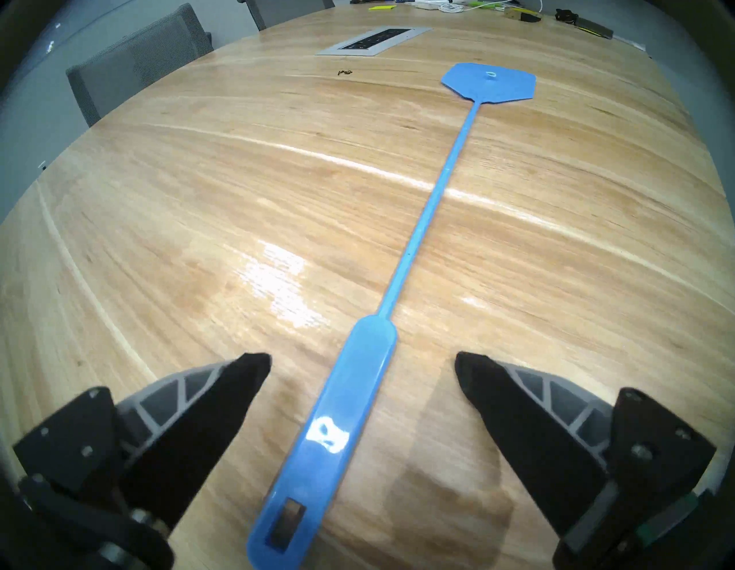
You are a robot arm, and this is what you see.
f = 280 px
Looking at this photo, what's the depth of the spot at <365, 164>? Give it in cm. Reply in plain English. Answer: Roughly 21.6cm.
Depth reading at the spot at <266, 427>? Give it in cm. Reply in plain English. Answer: It's 11.6cm away.
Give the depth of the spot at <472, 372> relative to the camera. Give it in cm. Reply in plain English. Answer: About 9.8cm from the camera.
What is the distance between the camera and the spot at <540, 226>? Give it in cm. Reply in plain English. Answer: Somewhere near 16.2cm.
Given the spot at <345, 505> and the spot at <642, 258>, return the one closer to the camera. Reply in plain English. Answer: Looks like the spot at <345, 505>.
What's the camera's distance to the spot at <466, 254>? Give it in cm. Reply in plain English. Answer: 15.6cm from the camera.
